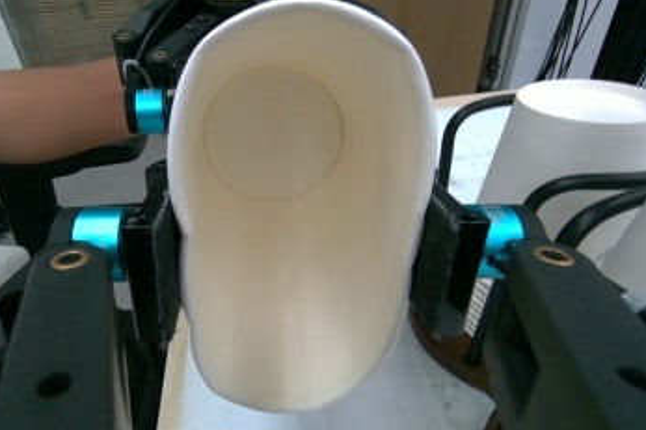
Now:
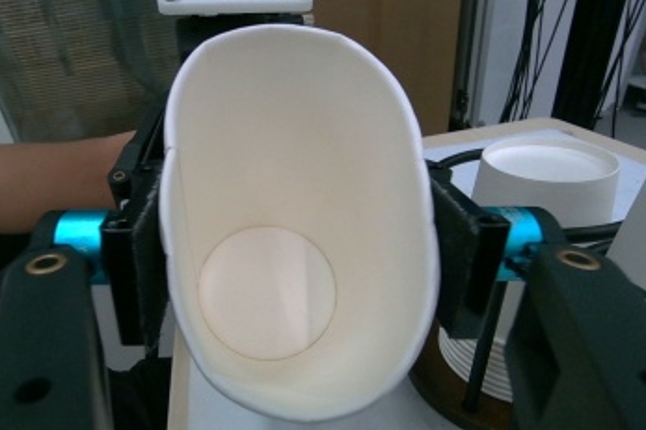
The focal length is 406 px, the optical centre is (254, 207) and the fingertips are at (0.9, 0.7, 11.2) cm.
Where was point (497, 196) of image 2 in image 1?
[530, 139]
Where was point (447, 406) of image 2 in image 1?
[450, 359]
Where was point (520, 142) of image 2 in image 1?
[561, 85]
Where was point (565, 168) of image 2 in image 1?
[610, 110]
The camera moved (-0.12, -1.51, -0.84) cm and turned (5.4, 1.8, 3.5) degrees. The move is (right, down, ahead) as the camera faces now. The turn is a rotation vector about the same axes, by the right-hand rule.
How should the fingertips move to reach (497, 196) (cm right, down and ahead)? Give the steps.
Match in image 1: (530, 139)
Lens distortion: small
With the camera's turn undone = (530, 139) rotated by (-5.4, -1.8, -3.5) degrees = (505, 163)
Parallax in y = 163 − 196 = -33 px
Pixels from centre = 163 − 207 = -44 px
Depth = (focal length × move down − pixels from centre × move ahead) / parallax = (406 × (-1.51) − (-44) × (-0.84)) / (-33) = (-613.06 − 36.96) / (-33) = -650.02 / (-33) = 19.7 cm
Right of the camera = (x − centre x) × depth / focal length = (497 − 254) × 19.7 / 406 = 11.8 cm
Down from the camera = (y − centre y) × depth / focal length = (196 − 207) × 19.7 / 406 = -0.5 cm
From the fingertips = (right, down, depth) − fingertips = (11.8, -0.5, 19.7) − (0.9, 0.7, 11.2) = (10.9, -1.2, 8.5) cm
Between the fingers? no
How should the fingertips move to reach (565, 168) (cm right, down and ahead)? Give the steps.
Match in image 1: (610, 110)
Lens distortion: small
With the camera's turn undone = (610, 110) rotated by (-5.4, -1.8, -3.5) degrees = (576, 132)
Parallax in y = 132 − 168 = -36 px
Pixels from centre = 132 − 207 = -75 px
Depth = (focal length × move down − pixels from centre × move ahead) / parallax = (406 × (-1.51) − (-75) × (-0.84)) / (-36) = (-613.06 − 63) / (-36) = -676.06 / (-36) = 18.8 cm
Right of the camera = (x − centre x) × depth / focal length = (565 − 254) × 18.8 / 406 = 14.4 cm
Down from the camera = (y − centre y) × depth / focal length = (168 − 207) × 18.8 / 406 = -1.8 cm
From the fingertips = (right, down, depth) − fingertips = (14.4, -1.8, 18.8) − (0.9, 0.7, 11.2) = (13.5, -2.5, 7.6) cm
Between the fingers? no
